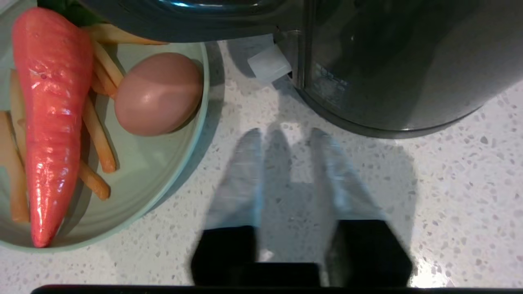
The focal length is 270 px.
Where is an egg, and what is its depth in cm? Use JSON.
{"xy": [157, 94], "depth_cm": 16.0}
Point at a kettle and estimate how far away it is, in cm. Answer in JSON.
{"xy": [387, 74], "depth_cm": 10.2}
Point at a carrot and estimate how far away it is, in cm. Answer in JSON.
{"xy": [53, 123], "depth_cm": 16.7}
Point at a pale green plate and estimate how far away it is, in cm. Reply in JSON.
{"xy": [147, 174], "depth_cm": 18.6}
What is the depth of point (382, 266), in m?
0.070
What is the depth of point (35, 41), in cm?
16.4
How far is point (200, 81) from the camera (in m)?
0.173
